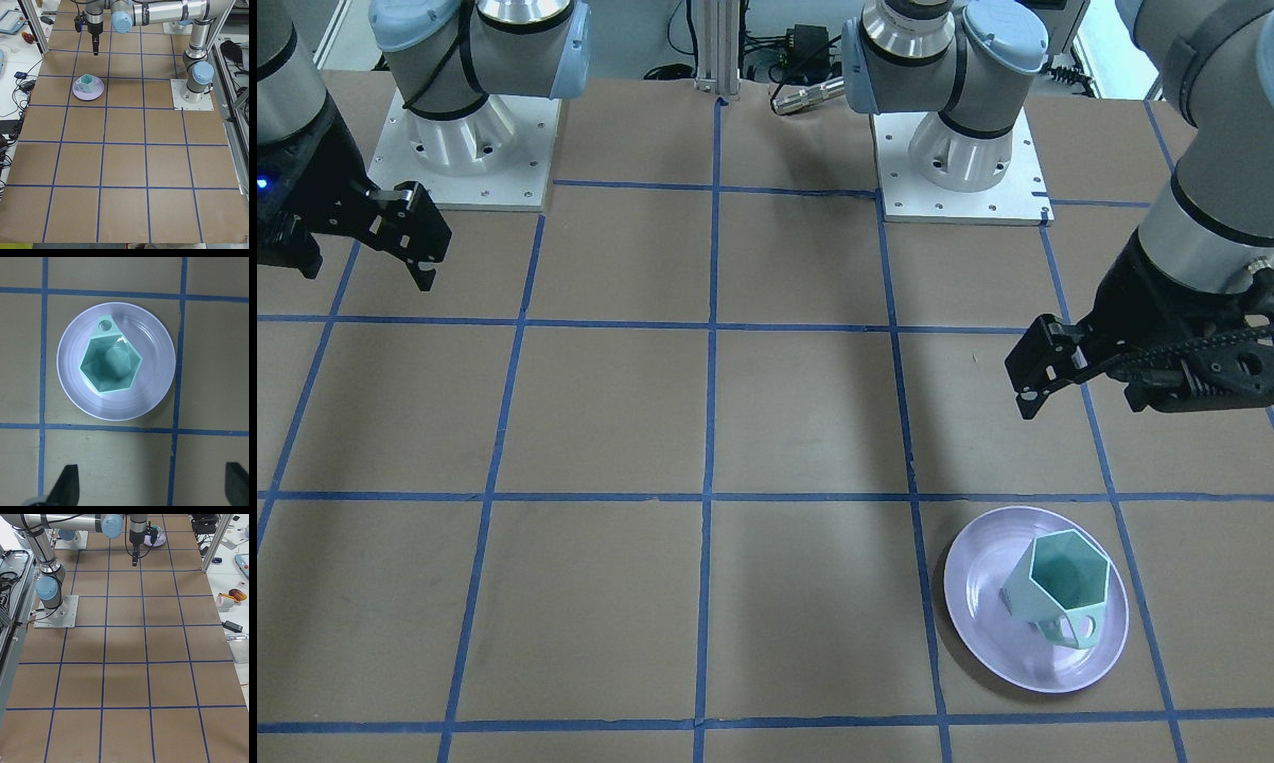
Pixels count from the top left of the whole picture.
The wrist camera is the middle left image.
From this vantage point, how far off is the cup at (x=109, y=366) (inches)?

16.8 in

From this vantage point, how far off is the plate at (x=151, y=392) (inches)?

16.7 in

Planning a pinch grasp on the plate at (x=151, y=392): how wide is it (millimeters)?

202 mm

